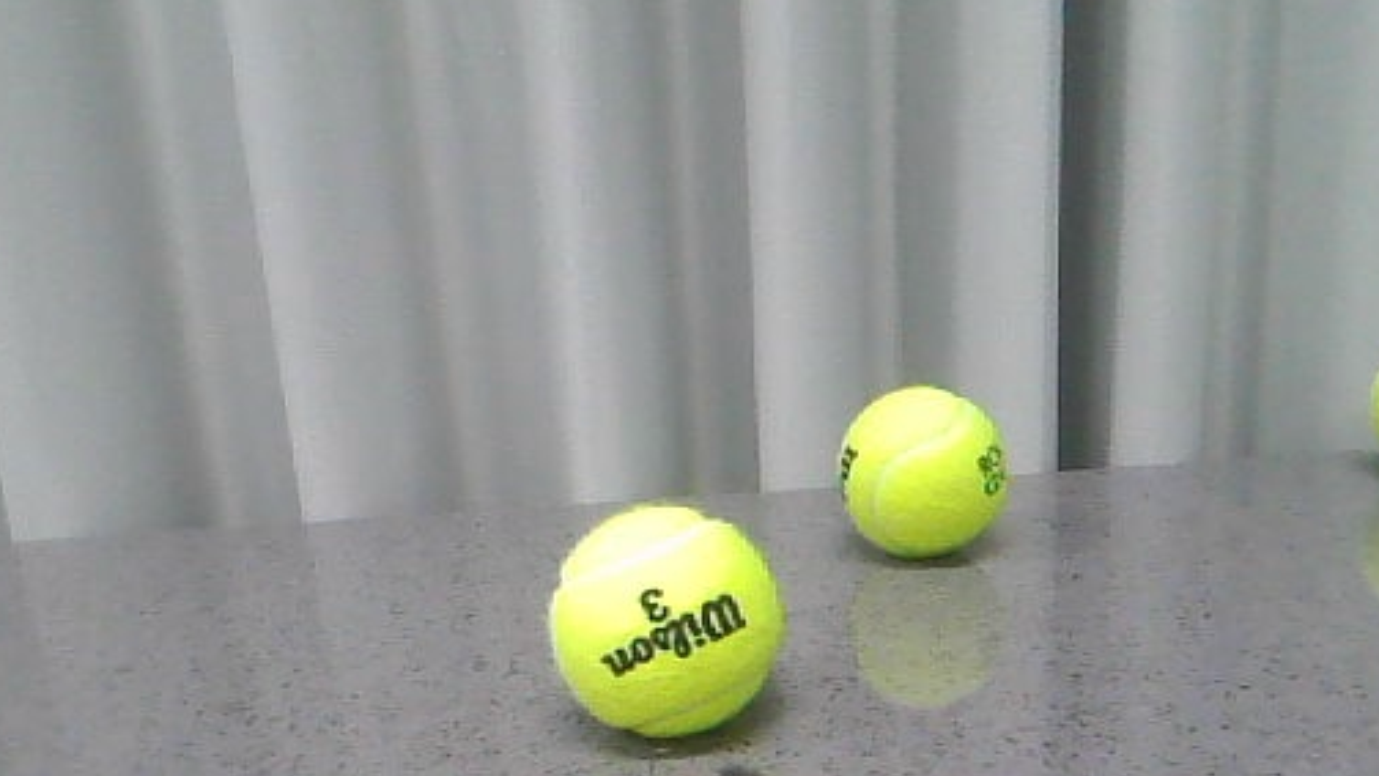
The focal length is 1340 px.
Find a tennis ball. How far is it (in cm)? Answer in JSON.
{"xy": [664, 604], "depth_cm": 36.5}
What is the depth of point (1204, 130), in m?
0.63
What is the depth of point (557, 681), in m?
0.45
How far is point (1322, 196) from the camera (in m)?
0.65
